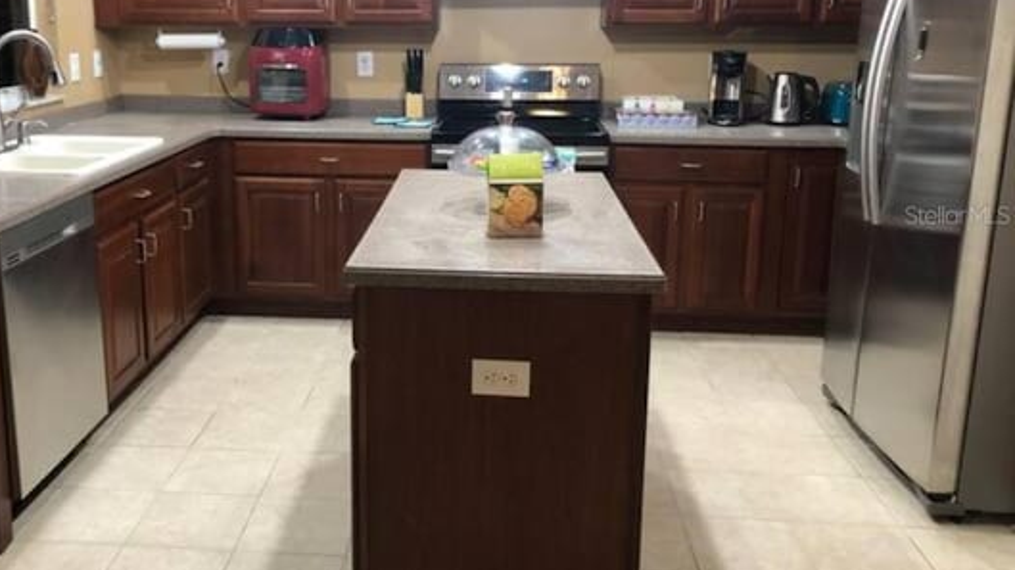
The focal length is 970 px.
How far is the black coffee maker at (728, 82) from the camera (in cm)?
437.9
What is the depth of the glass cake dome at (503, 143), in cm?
268.6
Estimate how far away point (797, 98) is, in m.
4.297
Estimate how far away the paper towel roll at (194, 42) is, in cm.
464.8
